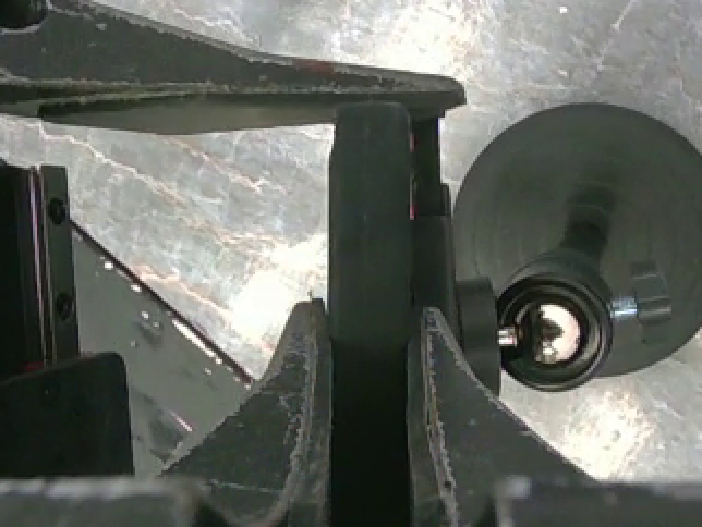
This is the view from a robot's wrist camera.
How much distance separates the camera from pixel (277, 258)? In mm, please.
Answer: 399 millimetres from the camera.
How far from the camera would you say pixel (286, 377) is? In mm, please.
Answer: It's roughly 109 millimetres from the lens.
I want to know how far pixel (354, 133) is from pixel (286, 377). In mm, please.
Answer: Best guess: 39 millimetres.
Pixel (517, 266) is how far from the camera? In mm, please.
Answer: 349 millimetres or so.
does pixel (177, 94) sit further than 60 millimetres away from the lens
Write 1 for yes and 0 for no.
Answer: 1
